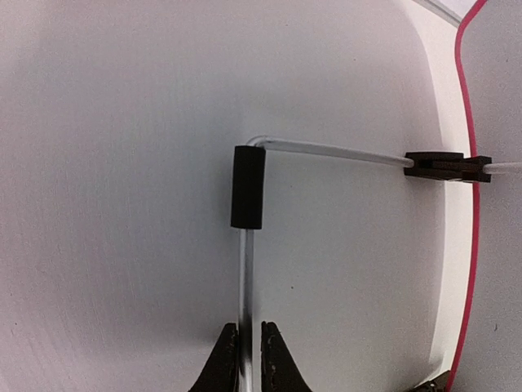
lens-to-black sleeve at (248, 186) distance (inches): 3.6
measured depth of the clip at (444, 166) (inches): 4.6
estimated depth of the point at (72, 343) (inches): 2.9
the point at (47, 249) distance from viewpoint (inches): 2.9
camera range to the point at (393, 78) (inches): 5.7
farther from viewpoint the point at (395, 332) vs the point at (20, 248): point at (395, 332)
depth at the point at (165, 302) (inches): 3.5
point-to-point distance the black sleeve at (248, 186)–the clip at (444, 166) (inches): 4.0
